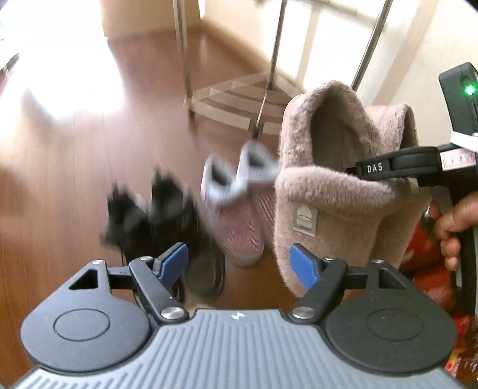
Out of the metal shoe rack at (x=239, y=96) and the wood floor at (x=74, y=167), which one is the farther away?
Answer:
The metal shoe rack
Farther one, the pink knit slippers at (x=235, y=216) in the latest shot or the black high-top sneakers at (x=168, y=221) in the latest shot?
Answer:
The pink knit slippers
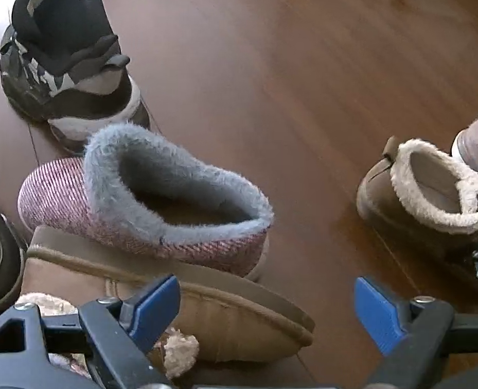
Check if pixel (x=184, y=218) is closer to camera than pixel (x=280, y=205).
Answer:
Yes
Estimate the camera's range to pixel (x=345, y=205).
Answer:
Approximately 40.0 cm
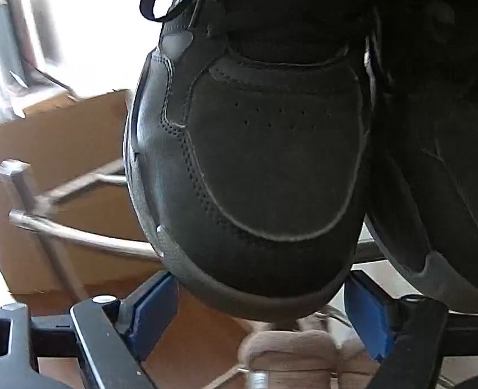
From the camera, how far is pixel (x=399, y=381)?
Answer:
Approximately 6.5 cm
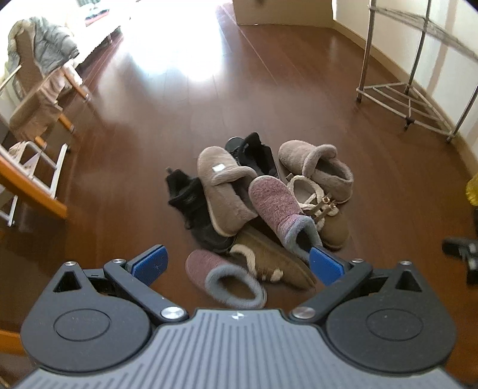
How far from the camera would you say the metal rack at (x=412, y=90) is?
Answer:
Approximately 76.9 cm
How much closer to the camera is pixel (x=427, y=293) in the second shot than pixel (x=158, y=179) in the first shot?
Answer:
6.9 cm
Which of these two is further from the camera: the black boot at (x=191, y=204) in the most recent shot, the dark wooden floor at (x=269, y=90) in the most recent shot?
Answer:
The dark wooden floor
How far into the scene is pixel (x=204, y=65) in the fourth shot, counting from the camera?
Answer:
Approximately 117.0 cm
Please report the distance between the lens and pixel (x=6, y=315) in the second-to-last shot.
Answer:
Approximately 8.6 cm
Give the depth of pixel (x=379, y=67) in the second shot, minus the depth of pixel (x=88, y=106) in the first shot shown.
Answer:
-22.9 cm
